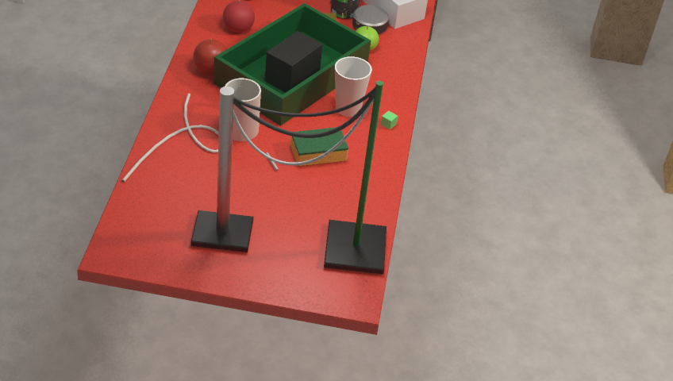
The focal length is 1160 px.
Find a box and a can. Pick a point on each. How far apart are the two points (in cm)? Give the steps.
Box: at (293, 61), depth ≈ 251.9 cm
Can: at (371, 18), depth ≈ 274.9 cm
Gap in the image plane ≈ 21.7 cm
Depth gap = 274.9 − 251.9 = 23.0 cm
Distance = √(gap in the image plane² + depth gap²) = √(21.7² + 23.0²) = 31.6 cm
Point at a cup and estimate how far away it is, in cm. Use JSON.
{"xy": [351, 82], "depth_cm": 245.5}
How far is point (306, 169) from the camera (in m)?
2.399
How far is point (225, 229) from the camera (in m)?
2.222
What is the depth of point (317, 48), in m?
2.568
